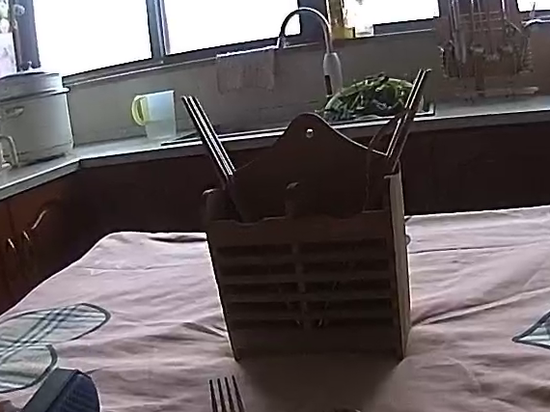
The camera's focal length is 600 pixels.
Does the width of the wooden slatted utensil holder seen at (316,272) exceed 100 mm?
yep

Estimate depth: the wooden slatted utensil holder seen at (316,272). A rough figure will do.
The camera is 444 mm from the wooden slatted utensil holder seen at (316,272).

